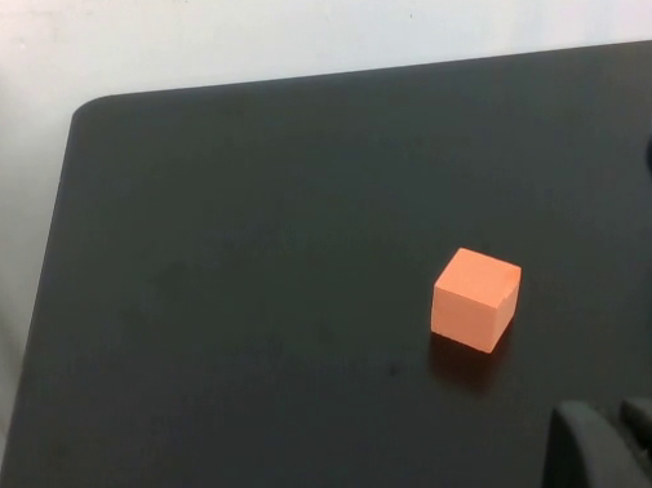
**Question:** Depth ordering question: point column 295, row 264 in front of point column 465, row 21 relative to the camera? Reply YES or NO.
**Answer:** YES

**Question:** Checking: how far is point column 183, row 13 from point column 554, row 293? Round it.
**Answer:** Between point column 183, row 13 and point column 554, row 293, the distance is 0.37 m.

**Question:** How far away from the viewer does point column 183, row 13 sit? Round it.
**Answer:** The depth of point column 183, row 13 is 0.63 m.

**Question:** Which one is more in the foreground, point column 443, row 150 or point column 554, row 293?
**Answer:** Between point column 443, row 150 and point column 554, row 293, the lens is nearest to point column 554, row 293.

**Question:** Determine whether point column 44, row 91 is located at a distance greater than 1 m from the camera. Reply YES or NO.
**Answer:** NO

**Question:** Next, the distance between point column 295, row 264 and point column 443, row 150. Round it.
**Answer:** The estimated distance from point column 443, row 150 to point column 295, row 264 is 0.16 m.

